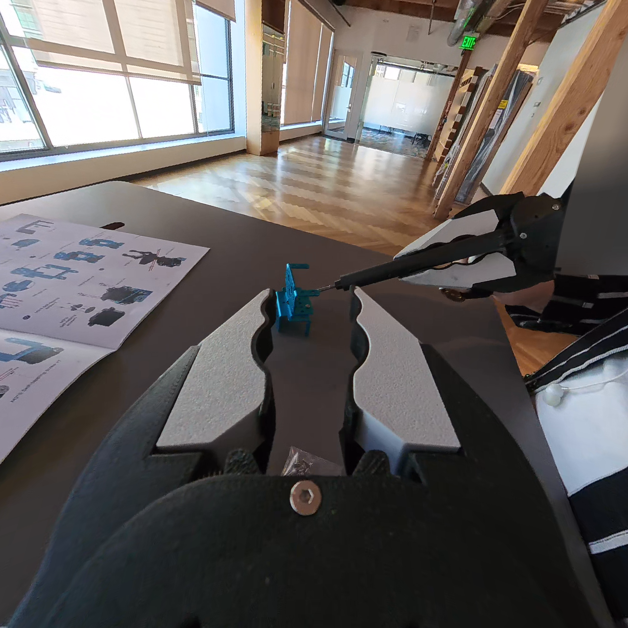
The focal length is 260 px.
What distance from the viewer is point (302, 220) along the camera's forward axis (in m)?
3.326

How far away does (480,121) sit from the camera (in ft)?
10.861

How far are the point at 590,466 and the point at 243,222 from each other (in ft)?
1.734

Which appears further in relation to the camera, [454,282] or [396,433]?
[454,282]

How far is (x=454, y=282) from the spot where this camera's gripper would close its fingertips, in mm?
161

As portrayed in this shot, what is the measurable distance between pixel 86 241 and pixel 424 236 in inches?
17.23

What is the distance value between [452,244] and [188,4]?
5.747 metres

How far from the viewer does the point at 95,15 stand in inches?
109.98

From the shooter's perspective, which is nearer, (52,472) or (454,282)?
(52,472)

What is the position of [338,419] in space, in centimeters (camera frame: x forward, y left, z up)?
(22.1, -2.1, -8.8)

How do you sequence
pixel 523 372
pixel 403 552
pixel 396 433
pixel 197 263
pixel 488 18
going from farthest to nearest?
pixel 488 18 > pixel 523 372 > pixel 197 263 > pixel 396 433 > pixel 403 552

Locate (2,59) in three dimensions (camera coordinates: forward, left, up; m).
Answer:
(2.317, 2.740, 2.239)

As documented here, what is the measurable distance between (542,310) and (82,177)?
4127mm

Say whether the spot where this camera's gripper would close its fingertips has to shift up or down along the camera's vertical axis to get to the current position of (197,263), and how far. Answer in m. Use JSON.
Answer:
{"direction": "up", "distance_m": 0.056}

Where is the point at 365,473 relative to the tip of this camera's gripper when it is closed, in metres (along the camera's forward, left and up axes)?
(-0.096, -0.012, -0.049)

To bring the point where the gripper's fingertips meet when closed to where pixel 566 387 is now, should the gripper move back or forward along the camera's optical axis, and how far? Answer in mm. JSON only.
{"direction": "forward", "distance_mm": 95}

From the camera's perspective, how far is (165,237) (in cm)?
40.7

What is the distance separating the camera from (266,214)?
3298mm

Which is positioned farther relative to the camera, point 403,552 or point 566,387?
point 566,387

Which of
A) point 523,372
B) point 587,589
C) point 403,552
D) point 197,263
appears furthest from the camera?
point 523,372

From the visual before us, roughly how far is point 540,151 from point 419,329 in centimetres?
215.0

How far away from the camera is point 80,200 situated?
1.500 feet

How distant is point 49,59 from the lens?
2.573m

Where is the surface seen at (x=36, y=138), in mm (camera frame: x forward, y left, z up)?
(2687, 2827, 1786)

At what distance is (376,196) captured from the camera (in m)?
4.633

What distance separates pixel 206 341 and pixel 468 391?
87 mm

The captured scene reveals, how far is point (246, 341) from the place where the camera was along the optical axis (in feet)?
0.313
